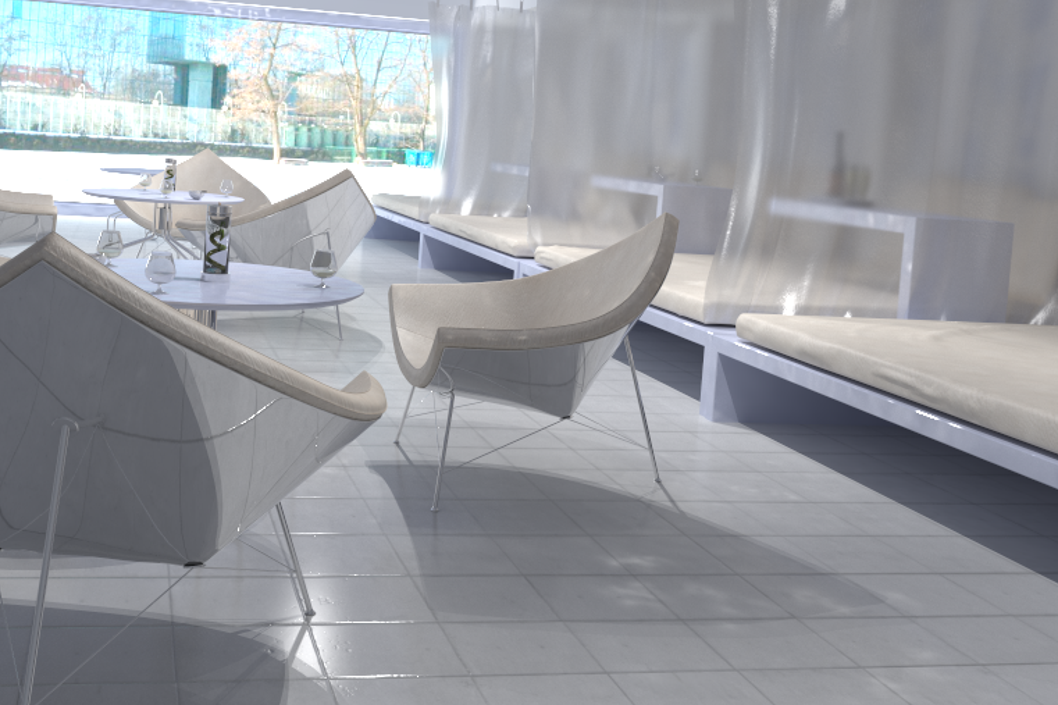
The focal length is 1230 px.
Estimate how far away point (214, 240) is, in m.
2.999
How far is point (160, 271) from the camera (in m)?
2.719
